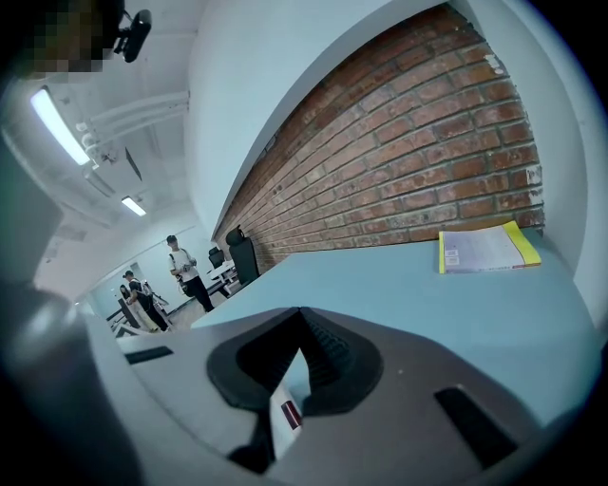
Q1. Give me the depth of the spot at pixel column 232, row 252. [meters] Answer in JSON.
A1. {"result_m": 1.533}

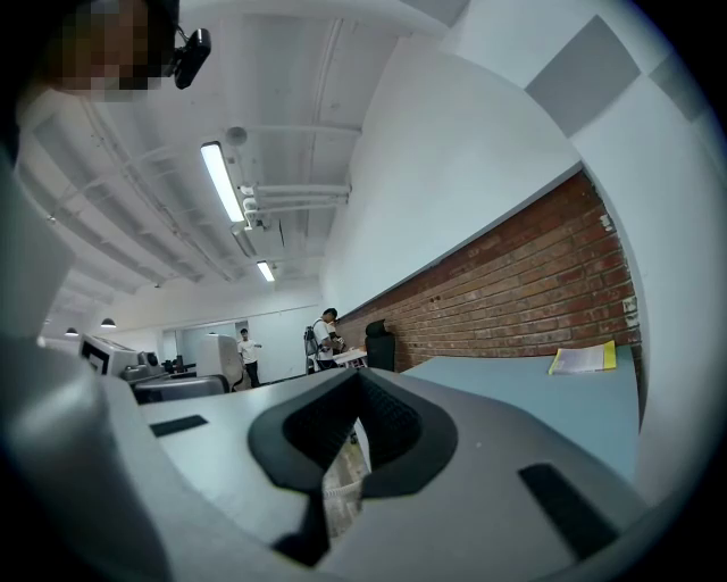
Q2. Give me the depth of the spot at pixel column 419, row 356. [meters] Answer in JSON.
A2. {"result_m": 1.477}

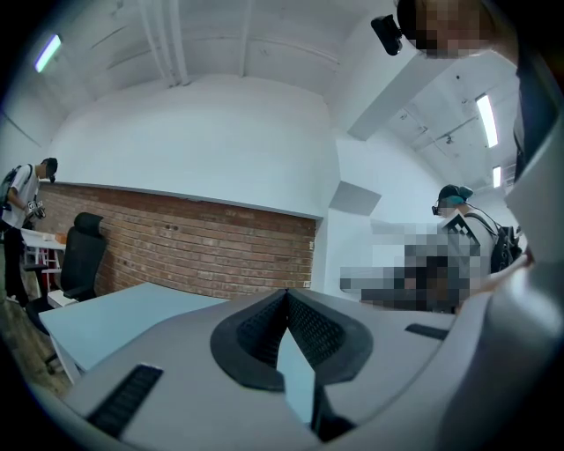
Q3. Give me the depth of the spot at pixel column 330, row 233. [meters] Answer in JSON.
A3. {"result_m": 0.892}

